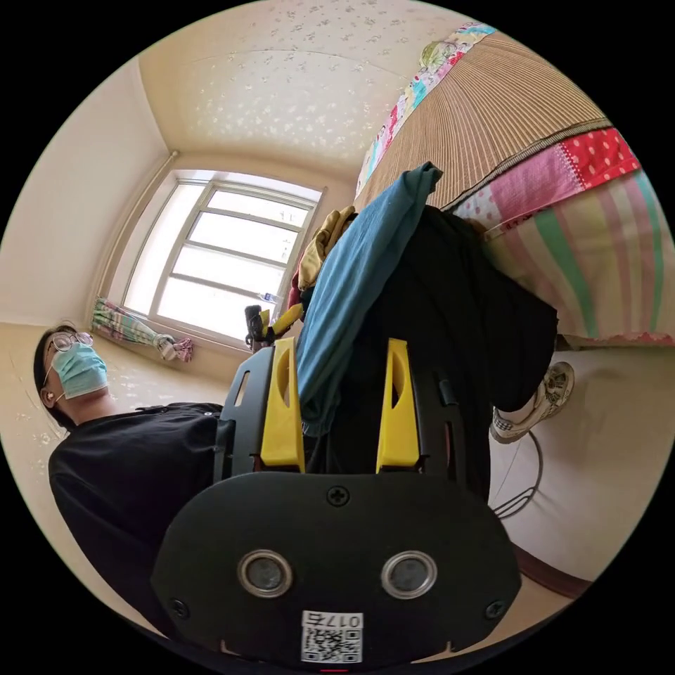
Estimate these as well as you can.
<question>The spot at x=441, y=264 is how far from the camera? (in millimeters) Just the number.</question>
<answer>173</answer>
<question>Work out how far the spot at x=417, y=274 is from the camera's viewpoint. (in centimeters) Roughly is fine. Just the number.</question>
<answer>17</answer>
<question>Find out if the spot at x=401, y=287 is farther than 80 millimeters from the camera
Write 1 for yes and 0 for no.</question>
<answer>1</answer>
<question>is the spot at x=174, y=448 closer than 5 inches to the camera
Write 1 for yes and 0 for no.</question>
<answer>0</answer>
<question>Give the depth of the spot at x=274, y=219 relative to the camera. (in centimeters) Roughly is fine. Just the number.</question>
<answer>179</answer>
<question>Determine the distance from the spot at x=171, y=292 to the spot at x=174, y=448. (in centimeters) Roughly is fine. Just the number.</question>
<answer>213</answer>
